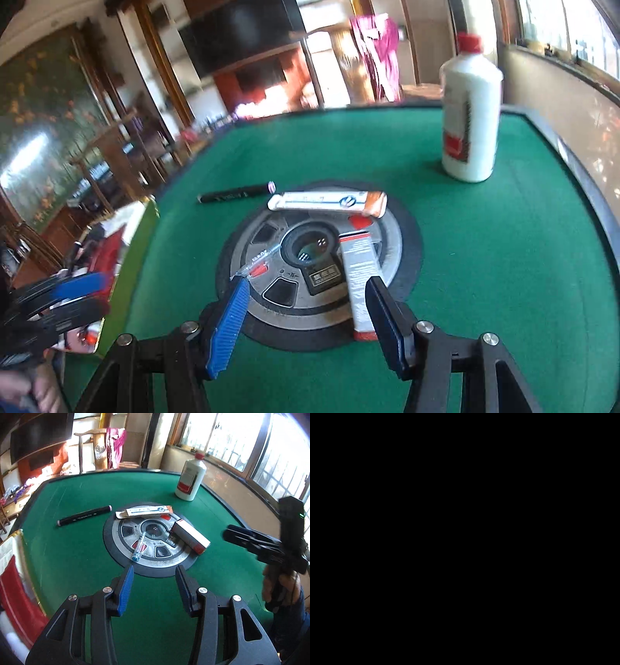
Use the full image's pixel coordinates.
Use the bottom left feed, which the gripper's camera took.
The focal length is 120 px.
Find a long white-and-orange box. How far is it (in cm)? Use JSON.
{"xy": [144, 510], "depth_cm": 29.0}
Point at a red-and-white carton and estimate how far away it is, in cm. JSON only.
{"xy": [191, 536], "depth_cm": 25.3}
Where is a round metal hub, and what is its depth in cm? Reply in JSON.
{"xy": [151, 540], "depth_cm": 25.5}
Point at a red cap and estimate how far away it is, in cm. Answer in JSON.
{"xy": [200, 456], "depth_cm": 30.2}
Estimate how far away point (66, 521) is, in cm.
23.0
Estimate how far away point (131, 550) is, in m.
0.231
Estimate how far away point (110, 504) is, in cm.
31.3
